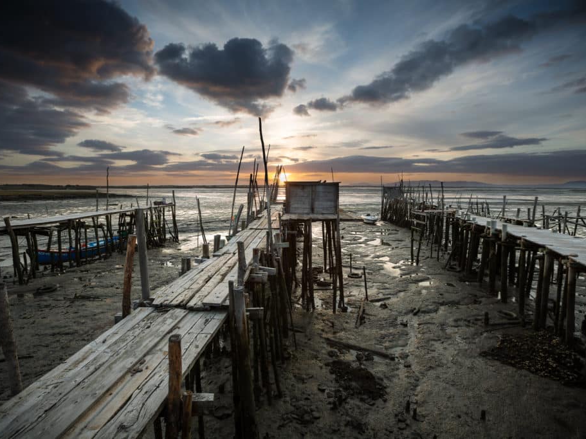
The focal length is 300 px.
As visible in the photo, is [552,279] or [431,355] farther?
[552,279]

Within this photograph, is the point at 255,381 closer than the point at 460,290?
Yes

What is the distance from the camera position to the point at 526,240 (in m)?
8.91

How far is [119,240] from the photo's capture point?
19121mm

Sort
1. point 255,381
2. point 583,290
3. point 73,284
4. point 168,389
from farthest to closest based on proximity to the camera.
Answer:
point 73,284 → point 583,290 → point 255,381 → point 168,389

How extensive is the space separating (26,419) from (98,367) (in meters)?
0.78

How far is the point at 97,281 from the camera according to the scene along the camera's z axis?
1301 cm

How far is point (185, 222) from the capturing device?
32.7m

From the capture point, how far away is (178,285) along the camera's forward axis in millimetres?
5937

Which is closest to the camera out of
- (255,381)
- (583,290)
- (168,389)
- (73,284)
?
(168,389)

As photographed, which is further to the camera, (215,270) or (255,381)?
(215,270)

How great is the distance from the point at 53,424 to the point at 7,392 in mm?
4931

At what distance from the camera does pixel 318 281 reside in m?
12.4

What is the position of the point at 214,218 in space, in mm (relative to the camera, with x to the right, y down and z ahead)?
(-9279, -47, 35612)

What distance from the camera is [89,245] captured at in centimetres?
1782

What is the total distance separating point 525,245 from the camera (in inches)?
354

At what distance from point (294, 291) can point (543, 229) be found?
33.9ft

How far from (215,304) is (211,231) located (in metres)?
22.8

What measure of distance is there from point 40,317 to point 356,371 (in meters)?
9.62

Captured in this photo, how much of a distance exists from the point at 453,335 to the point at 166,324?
23.8ft

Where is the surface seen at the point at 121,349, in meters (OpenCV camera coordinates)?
(-2.12, 1.63, 3.76)

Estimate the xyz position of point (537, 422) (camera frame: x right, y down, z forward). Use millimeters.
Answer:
(4208, 3500, 4981)

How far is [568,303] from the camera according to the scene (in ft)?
22.0
